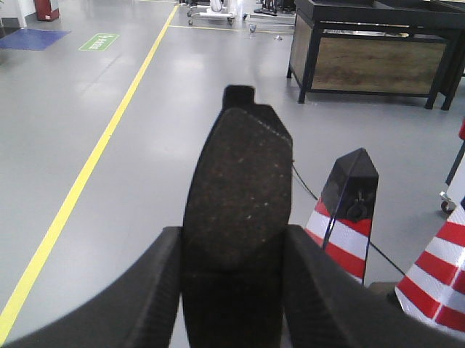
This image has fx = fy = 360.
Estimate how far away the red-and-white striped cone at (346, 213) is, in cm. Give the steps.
Real size: about 15.7 cm
Endpoints: (314, 209), (372, 217)
Size in pixels = sqrt((372 - 314)^2 + (217 - 209)^2) = 59 px
Distance = focal length * real size / size in pixels = 360 * 15.7 / 59 = 95.8 cm
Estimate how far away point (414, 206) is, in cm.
182.1
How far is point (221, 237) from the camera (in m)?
0.117
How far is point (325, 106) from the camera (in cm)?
282.9
